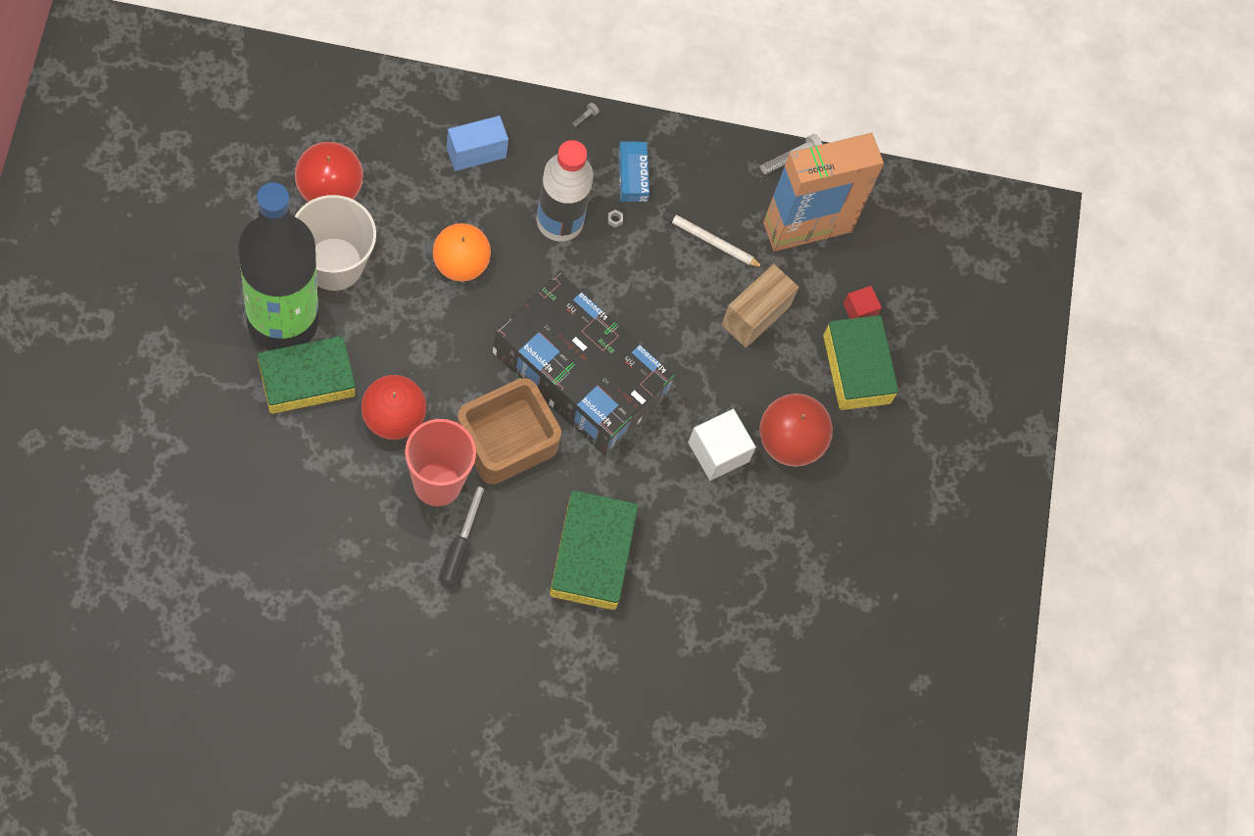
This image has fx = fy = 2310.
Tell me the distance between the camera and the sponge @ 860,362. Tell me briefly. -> That's 8.2 feet.
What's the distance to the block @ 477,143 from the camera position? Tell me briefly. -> About 8.3 feet from the camera.
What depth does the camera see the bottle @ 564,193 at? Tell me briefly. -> About 8.0 feet.
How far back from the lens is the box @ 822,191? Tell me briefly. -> The camera is 8.0 feet from the box @ 822,191.
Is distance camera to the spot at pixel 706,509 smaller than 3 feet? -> no
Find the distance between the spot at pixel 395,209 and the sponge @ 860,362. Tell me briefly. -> roughly 1.8 feet
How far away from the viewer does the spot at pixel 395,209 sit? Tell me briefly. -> 8.3 feet.
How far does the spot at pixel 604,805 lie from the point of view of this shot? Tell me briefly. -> Roughly 7.7 feet.
